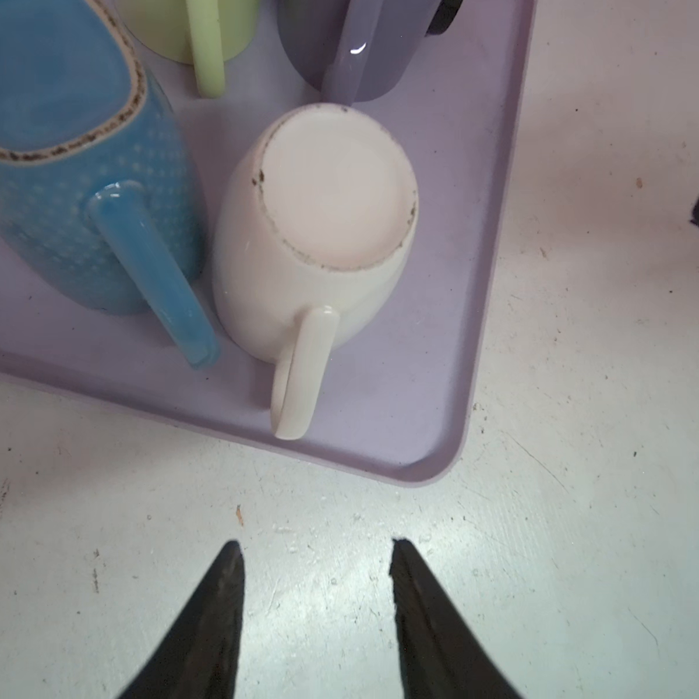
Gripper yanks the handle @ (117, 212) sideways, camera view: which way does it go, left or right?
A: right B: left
A
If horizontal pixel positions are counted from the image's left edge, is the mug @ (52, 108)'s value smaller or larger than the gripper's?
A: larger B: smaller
B
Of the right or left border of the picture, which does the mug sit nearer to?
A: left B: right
A
